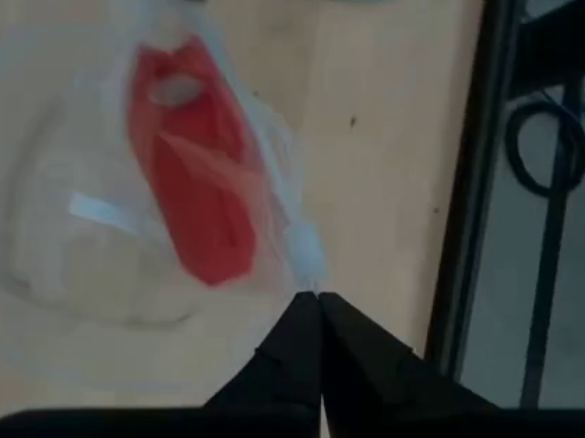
### If I'm looking through this camera, how far away is point (157, 356)?
[a] 17.1 centimetres
[b] 26.8 centimetres
[c] 10.9 centimetres
b

### Is it the case that point (571, 255) is closer to the camera than point (87, 250)?
[a] No
[b] Yes
a

### I need to know: is point (39, 200) over 15 centimetres from the camera?
[a] No
[b] Yes
b

### Has point (332, 110) got more than 10 centimetres of space between it and the camera?
[a] Yes
[b] No
a

### At what distance from the camera does point (150, 267) appear?
[a] 14.2 centimetres
[b] 7.5 centimetres
[c] 50.2 centimetres
[d] 26.7 centimetres
d

### Next, the distance between point (39, 200) and point (332, 110).
[a] 8.9 centimetres
[b] 18.8 centimetres
[c] 2.0 centimetres
[d] 4.3 centimetres
b

### At what distance from the camera does point (575, 264) appear?
[a] 446.8 centimetres
[b] 246.8 centimetres
[c] 75.3 centimetres
[d] 136.4 centimetres
d

